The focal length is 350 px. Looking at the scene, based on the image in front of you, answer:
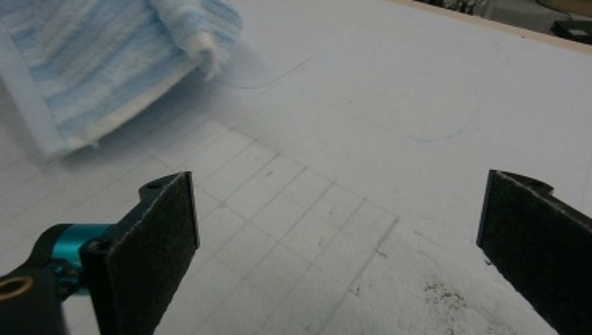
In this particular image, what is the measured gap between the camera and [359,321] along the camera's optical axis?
135 mm

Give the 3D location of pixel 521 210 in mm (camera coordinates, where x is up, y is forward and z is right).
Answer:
(-10, 81, 54)

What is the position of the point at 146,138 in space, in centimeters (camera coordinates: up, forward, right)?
(1.8, 21.6, -9.3)

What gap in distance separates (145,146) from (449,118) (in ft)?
0.65

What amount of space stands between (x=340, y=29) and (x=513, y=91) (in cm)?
15.9

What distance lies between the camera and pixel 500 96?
24.9cm

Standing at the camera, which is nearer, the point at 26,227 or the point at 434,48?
the point at 26,227

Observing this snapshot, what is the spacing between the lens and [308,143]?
21.3cm

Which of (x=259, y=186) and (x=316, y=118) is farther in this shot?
(x=316, y=118)

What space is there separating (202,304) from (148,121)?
13.7 centimetres

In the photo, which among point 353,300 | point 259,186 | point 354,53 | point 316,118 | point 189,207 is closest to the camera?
point 189,207

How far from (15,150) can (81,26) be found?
0.08 metres

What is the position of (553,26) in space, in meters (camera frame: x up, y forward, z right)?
(0.728, 1.766, 1.325)

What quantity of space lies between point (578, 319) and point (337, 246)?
0.10m

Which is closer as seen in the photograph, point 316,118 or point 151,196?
point 151,196

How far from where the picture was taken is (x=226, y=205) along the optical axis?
0.18 meters

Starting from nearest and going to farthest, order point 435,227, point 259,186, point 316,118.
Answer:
point 435,227 < point 259,186 < point 316,118

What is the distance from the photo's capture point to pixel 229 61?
0.29m

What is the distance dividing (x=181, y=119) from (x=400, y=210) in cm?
15.0

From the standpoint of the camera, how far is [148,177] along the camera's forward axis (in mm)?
193

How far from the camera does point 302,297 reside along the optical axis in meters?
0.14

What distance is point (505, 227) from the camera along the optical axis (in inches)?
3.40

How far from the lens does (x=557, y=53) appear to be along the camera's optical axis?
0.967 feet
